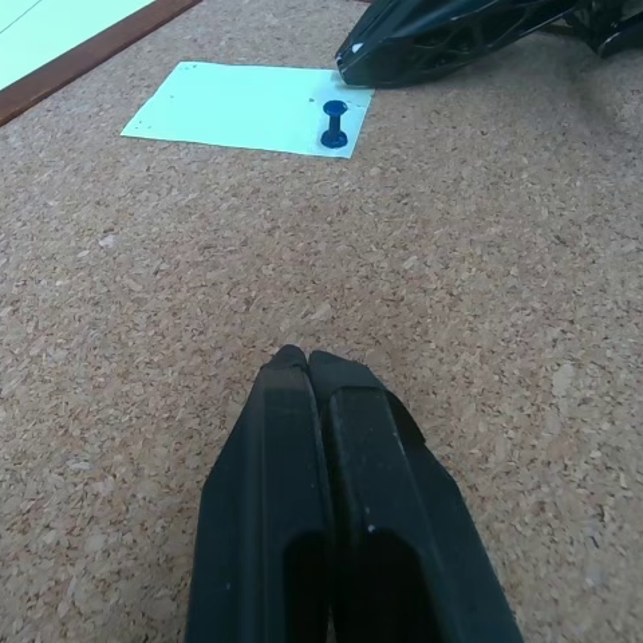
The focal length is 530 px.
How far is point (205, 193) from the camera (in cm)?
14.8
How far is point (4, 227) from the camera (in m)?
0.148
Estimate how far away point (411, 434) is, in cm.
7.6
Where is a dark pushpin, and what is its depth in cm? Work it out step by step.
Location: (335, 137)
Endpoints: (334, 101), (334, 148)
Size in the image = 148 − 101 = 47 px
Physical size ≈ 1.3 cm
Distance = focal length × physical size ÷ size in the image = 530 × 1.3 ÷ 47 = 14.7 cm
